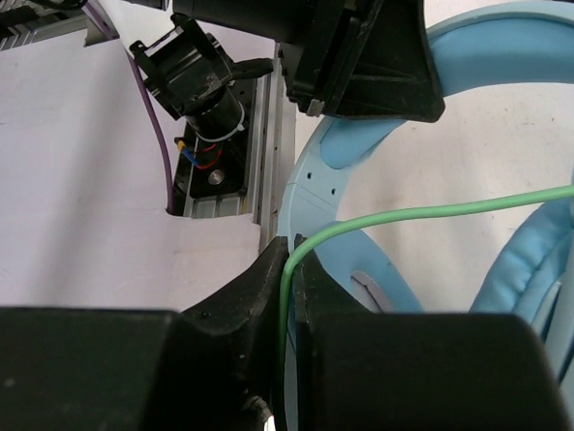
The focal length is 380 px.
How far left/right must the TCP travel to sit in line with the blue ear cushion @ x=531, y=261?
right: 3 inches
